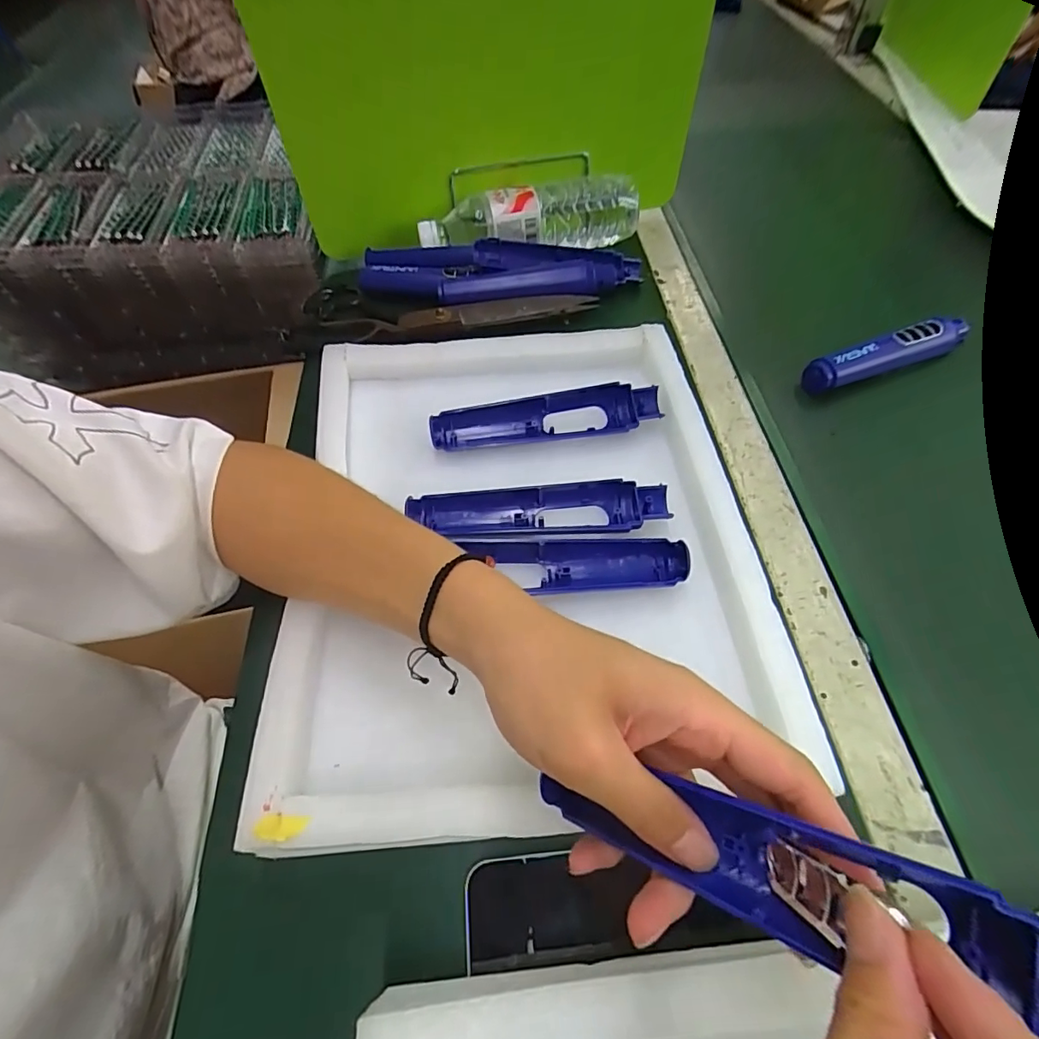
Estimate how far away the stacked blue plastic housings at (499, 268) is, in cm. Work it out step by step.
Endpoints: (358, 280), (639, 260)
True span: about 27.7 cm
Span in pixels = sqrt((639 - 358)^2 + (280 - 260)^2) = 282 px
Focal length: about 520 px
Distance from the camera = focal length * true span / span in pixels = 520 * 27.7 / 282 = 51.1 cm
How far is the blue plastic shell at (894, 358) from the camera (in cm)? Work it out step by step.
Endpoints: (800, 382), (970, 326)
True span: about 16.0 cm
Span in pixels = sqrt((970 - 800)^2 + (382 - 326)^2) = 179 px
Distance from the camera = focal length * true span / span in pixels = 520 * 16.0 / 179 = 46.5 cm
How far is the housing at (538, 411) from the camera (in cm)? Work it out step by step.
Endpoints: (429, 434), (659, 402)
True span: about 17.5 cm
Span in pixels = sqrt((659 - 429)^2 + (434 - 402)^2) = 232 px
Distance from the camera = focal length * true span / span in pixels = 520 * 17.5 / 232 = 39.2 cm
